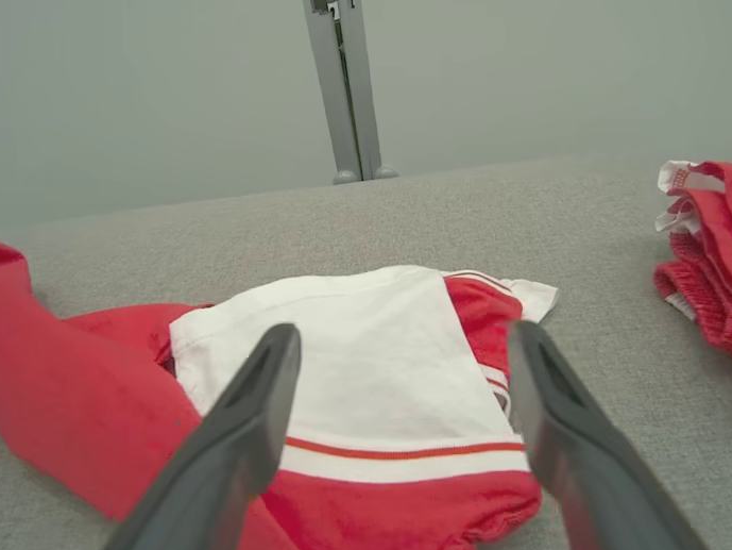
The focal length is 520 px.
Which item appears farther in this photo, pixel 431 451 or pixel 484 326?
pixel 484 326

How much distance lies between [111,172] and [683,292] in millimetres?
856

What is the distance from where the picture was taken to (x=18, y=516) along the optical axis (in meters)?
0.23

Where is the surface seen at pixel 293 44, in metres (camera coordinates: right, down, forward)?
(-0.101, -0.326, 0.758)

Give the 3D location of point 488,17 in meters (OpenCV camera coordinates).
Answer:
(0.167, -0.350, 0.720)

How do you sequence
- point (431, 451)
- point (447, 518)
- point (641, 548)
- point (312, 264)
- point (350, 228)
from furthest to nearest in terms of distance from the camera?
point (350, 228) → point (312, 264) → point (431, 451) → point (447, 518) → point (641, 548)

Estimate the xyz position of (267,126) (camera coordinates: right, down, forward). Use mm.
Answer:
(-151, -228, 823)

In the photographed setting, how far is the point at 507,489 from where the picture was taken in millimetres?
182

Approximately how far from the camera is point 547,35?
73.0 centimetres

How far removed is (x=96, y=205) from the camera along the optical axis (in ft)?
2.96

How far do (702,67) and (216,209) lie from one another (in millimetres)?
711

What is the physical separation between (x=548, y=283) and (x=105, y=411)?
244 mm

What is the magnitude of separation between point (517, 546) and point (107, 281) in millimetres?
330

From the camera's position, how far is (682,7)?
0.70 m

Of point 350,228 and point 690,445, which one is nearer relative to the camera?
point 690,445

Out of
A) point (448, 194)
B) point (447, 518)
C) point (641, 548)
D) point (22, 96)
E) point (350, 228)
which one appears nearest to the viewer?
point (641, 548)

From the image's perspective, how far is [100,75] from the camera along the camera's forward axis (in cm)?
78.8

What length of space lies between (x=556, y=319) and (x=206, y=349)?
183mm

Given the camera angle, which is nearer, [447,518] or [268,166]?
[447,518]

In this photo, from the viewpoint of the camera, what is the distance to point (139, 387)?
0.23 metres

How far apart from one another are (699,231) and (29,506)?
35.9 centimetres

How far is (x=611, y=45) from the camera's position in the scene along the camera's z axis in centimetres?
73.2

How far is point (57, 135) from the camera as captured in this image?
83.9 cm
